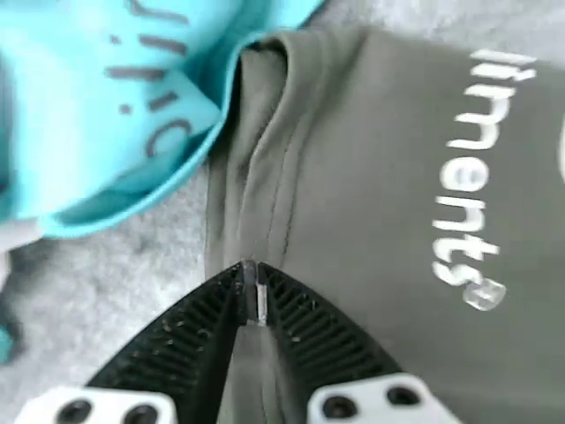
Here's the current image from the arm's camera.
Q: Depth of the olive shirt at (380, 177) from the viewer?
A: 5.5 inches
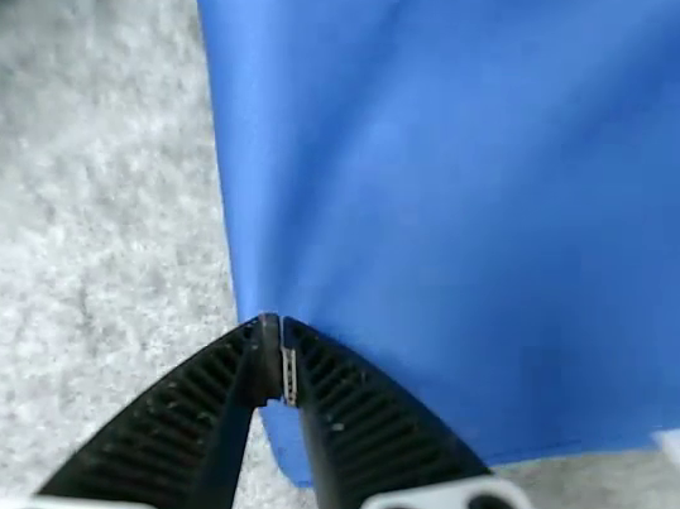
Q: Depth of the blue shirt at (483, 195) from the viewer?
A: 5.7 inches
